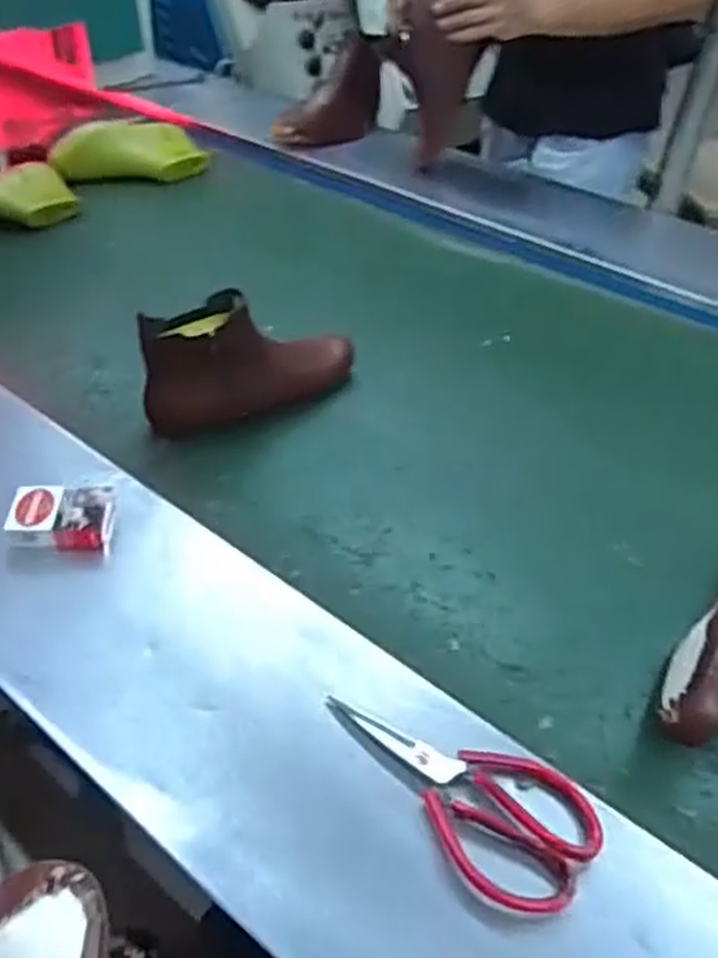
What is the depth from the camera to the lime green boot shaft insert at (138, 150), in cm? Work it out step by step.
Edges: (47, 153), (208, 153)
Actual size across the view ≈ 27.4 cm
Apparent size = 208 - 47 = 161 px
Focal length ≈ 830 px
Depth = focal length * actual size / apparent size = 830 * 27.4 / 161 = 141.3 cm
